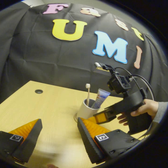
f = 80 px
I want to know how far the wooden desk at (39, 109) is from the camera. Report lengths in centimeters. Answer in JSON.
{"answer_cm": 31.8}
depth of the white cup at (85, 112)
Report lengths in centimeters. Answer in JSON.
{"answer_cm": 31.5}
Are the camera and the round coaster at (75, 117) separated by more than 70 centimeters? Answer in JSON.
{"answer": false}
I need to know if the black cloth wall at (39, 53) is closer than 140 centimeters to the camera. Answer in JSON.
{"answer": true}
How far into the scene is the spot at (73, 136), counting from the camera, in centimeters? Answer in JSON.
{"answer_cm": 24.1}
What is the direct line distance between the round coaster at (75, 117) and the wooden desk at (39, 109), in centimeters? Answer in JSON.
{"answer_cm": 19.9}
